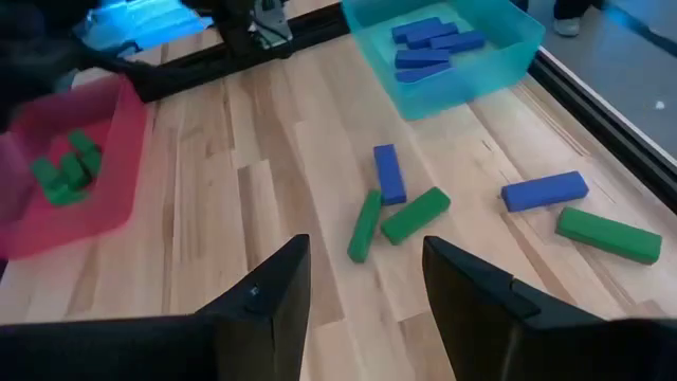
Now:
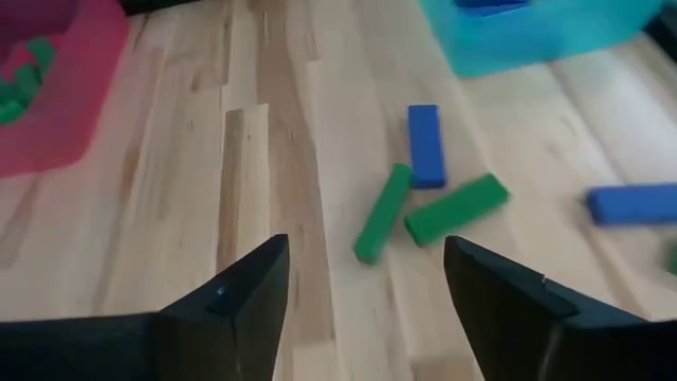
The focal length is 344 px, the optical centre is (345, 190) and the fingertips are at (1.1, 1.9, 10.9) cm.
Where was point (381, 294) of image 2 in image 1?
[371, 283]
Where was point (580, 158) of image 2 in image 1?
[495, 167]
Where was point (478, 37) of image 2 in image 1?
[418, 92]
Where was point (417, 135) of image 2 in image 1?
[382, 167]
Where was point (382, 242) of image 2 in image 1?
[367, 245]
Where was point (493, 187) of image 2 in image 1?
[439, 197]
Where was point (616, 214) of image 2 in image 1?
[521, 202]
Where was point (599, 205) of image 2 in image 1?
[508, 198]
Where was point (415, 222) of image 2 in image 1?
[388, 228]
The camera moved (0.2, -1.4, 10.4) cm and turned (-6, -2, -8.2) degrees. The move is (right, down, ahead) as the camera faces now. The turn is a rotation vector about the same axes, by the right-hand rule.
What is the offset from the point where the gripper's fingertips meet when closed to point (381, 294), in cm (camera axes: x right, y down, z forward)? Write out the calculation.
In image 1: (371, 283)
Lens distortion: small
Without the rotation = (371, 283) rotated by (6, 2, 8.2) degrees = (372, 249)
Shift in y = 249 - 294 = -45 px
Pixels from centre = 249 - 190 = 59 px
Depth = (focal length × move down - pixels from centre × move ahead) / shift = (344 × (-1.4) - 59 × 10.4) / (-45) = (-481.6 - 613.6) / (-45) = -1095.2 / (-45) = 24.3 cm
Right of the camera = (x - centre x) × depth / focal length = (381 - 345) × 24.3 / 344 = 2.5 cm
Down from the camera = (y - centre y) × depth / focal length = (294 - 190) × 24.3 / 344 = 7.3 cm
From the fingertips = (right, down, depth) - fingertips = (2.5, 7.3, 24.3) - (1.1, 1.9, 10.9) = (1.4, 5.4, 13.4) cm
Would closing now pinch that exact spot? no
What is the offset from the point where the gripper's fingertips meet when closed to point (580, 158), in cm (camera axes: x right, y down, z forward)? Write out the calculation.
In image 1: (495, 167)
Lens distortion: small
Without the rotation = (495, 167) rotated by (6, 2, 8.2) degrees = (515, 153)
Shift in x = 515 - 580 = -65 px
Pixels from centre = 515 - 345 = 170 px
Depth = (focal length × move right - pixels from centre × move ahead) / shift = (344 × 0.2 - 170 × 10.4) / (-65) = (68.8 - 1768) / (-65) = -1699.2 / (-65) = 26.1 cm
Right of the camera ≈ 18.0 cm
Down from the camera ≈ -2.5 cm
From the fingertips = (right, down, depth) - fingertips = (18.0, -2.5, 26.1) - (1.1, 1.9, 10.9) = (16.9, -4.4, 15.2) cm
Would closing now pinch that exact spot? no
